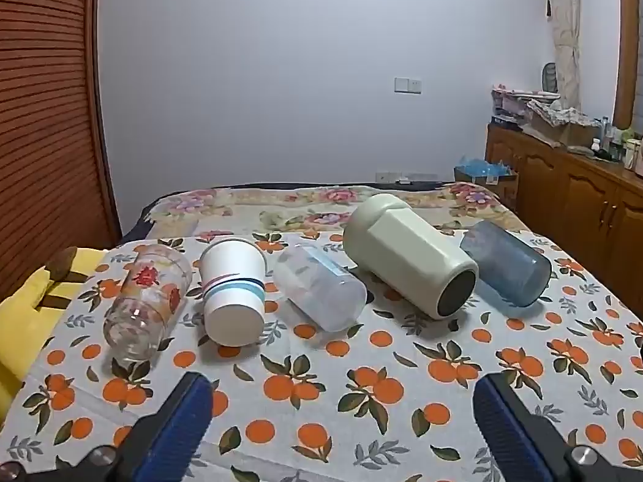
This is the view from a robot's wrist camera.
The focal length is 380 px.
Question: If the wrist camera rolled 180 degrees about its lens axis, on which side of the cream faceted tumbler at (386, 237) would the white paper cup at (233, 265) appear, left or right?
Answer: right

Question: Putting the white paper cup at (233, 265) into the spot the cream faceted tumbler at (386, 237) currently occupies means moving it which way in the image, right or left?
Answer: right

